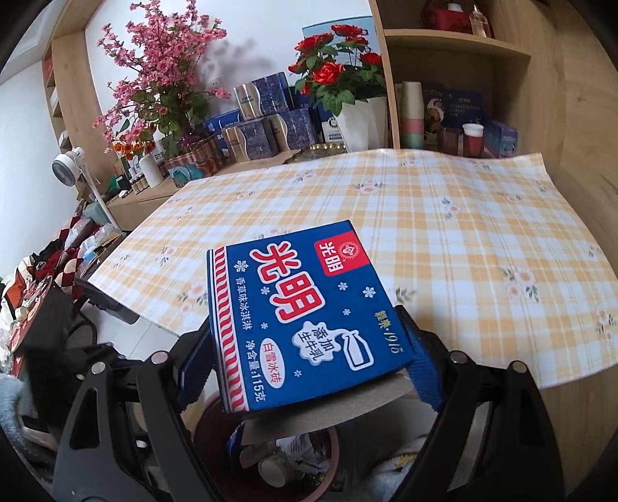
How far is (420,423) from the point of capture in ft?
1.553

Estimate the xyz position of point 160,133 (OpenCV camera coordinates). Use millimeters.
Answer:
(-884, -673, 1086)

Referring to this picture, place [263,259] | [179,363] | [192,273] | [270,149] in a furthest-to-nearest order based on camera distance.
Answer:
1. [270,149]
2. [192,273]
3. [263,259]
4. [179,363]

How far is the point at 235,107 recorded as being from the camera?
100.4cm

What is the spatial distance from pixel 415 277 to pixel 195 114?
130.4cm

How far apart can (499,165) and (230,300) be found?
708 millimetres

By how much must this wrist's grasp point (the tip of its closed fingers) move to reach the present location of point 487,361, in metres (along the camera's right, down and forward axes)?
(0.177, 0.078, 0.038)

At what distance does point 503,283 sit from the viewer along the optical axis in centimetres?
22.7

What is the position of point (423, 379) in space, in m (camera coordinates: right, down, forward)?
(0.044, 0.050, 0.073)

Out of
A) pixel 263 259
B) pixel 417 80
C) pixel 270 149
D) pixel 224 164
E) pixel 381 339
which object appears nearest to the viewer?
pixel 381 339

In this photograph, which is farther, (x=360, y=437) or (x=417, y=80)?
(x=417, y=80)

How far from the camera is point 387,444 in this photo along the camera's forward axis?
45.4cm

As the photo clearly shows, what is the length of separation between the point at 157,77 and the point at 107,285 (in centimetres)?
91.9

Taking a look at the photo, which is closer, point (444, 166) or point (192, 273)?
point (192, 273)

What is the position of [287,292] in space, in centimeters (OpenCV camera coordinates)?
(-1.0, 2.0, 10.6)

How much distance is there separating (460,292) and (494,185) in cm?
33.8

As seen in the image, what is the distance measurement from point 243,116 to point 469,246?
0.923 meters

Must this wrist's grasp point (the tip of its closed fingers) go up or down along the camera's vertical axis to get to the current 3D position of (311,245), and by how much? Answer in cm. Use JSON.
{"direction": "up", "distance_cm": 3.8}

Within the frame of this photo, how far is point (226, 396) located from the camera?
74mm

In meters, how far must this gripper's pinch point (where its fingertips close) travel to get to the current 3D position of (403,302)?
0.165

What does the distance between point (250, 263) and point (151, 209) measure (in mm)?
1320

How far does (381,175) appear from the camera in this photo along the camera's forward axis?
508 mm

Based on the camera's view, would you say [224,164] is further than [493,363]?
Yes

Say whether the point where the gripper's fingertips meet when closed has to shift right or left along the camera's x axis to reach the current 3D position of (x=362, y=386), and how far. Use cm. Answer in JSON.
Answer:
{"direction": "right", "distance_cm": 2.2}

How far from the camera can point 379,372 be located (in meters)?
0.082

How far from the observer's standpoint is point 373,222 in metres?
0.380

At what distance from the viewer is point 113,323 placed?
3.294 ft
